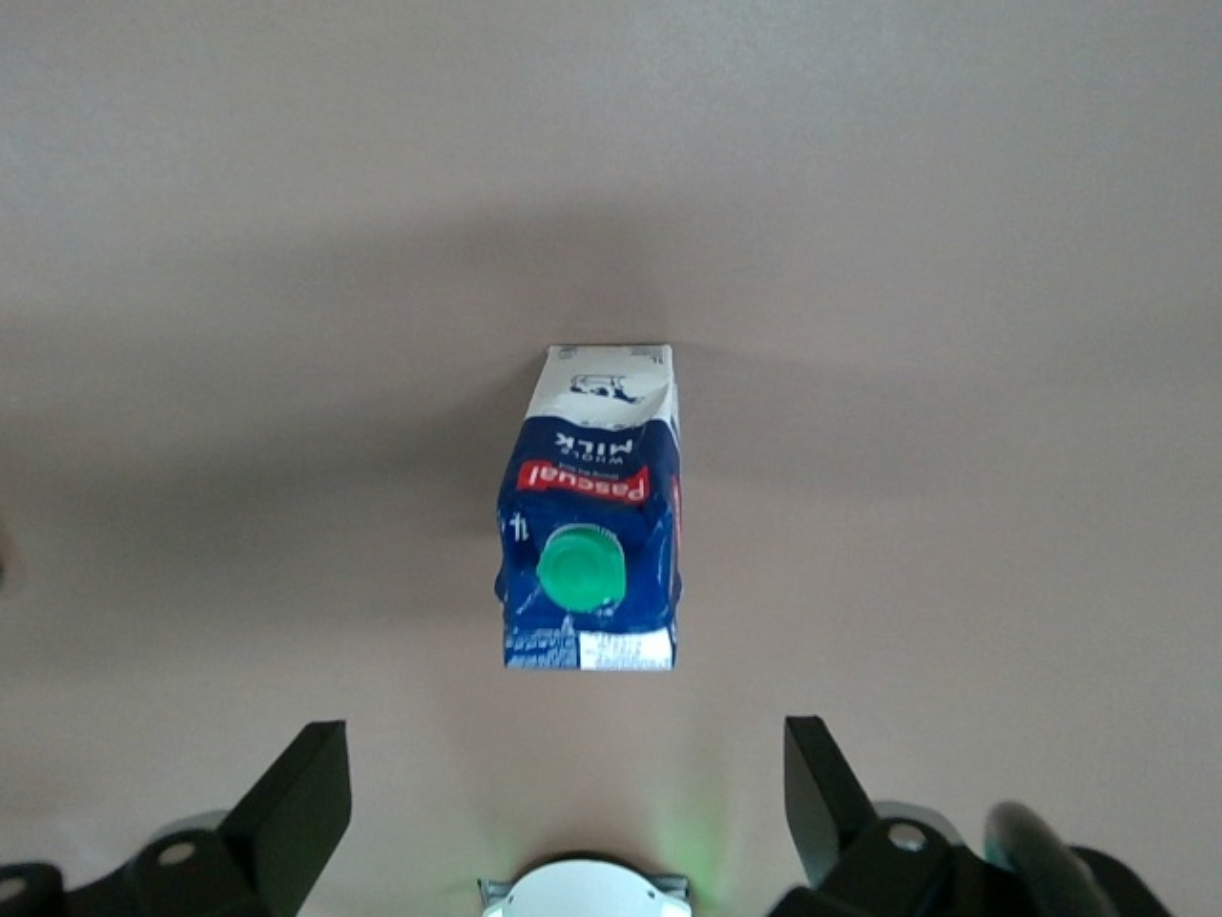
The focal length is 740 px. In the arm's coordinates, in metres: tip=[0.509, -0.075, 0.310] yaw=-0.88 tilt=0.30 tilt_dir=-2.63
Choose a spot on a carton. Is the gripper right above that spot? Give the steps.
Carton: pixel (590, 535)
Spot straight below the gripper: (614, 393)
Gap right in the picture ~ -0.004 m
Gap up in the picture ~ -0.019 m
Picture right, in the arm's axes = (cos(yaw), sin(yaw)) = (cos(-0.88), sin(-0.88)) = (0.637, -0.771)
Picture up, in the arm's axes = (-sin(yaw), cos(yaw)) = (0.771, 0.637)
Move = gap right * picture right + gap up * picture up = -0.004 * (0.637, -0.771) + (-0.019) * (0.771, 0.637) = (-0.017, -0.009) m
Goal = tip + move = (0.509, -0.075) + (-0.017, -0.009) = (0.492, -0.084) m
Distance to move = sqrt((-0.017)**2 + (-0.009)**2) = 0.019 m
Lined up (within 0.02 m)? 0.019 < 0.02, so yes
